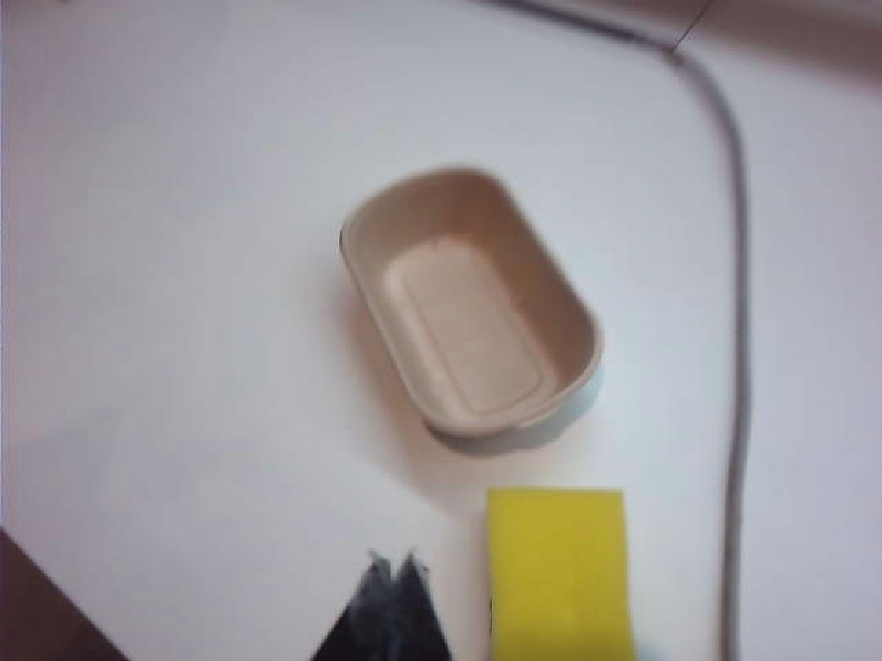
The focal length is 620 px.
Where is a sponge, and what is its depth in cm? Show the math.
Position in the image: (557, 576)
Endpoints: (490, 576), (627, 572)
Apparent span = √((627 − 490)² + (576 − 572)²) = 137 px
Physical span ≈ 6.3 cm
Depth = focal length × physical span / apparent span = 620 × 6.3 / 137 = 28.5 cm
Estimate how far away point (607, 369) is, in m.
0.379
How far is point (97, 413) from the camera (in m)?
0.410
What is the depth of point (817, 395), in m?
0.352
